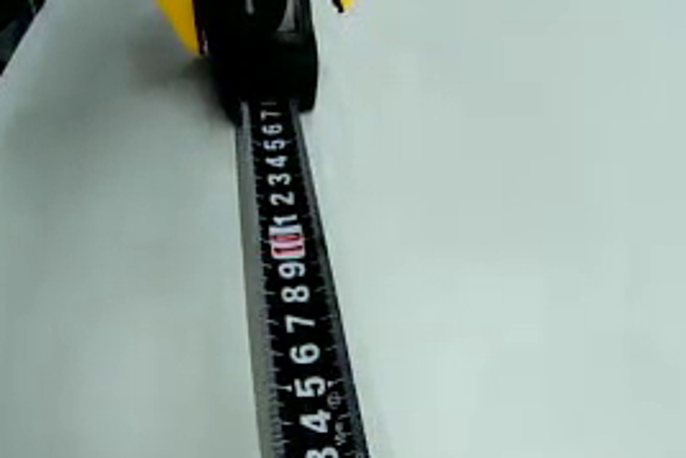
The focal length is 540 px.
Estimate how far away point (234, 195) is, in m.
0.192
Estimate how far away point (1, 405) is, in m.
0.148
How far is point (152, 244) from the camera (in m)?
0.182
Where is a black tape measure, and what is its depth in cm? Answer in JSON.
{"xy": [318, 438], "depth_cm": 13.4}
